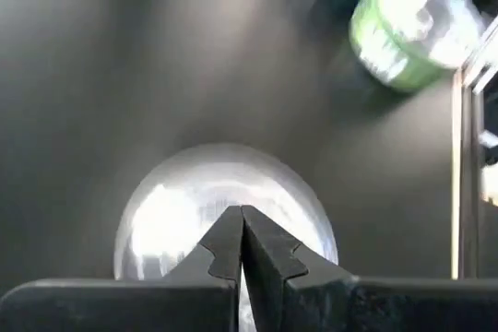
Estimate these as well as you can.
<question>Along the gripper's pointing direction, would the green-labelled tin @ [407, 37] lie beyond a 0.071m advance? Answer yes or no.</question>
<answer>yes</answer>
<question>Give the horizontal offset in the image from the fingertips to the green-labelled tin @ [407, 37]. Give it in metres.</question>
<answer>right by 0.121</answer>
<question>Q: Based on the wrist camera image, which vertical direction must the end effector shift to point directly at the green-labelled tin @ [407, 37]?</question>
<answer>up</answer>
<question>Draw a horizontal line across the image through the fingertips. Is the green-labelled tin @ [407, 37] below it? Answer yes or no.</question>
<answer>no</answer>
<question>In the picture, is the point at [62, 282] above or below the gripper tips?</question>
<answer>below</answer>
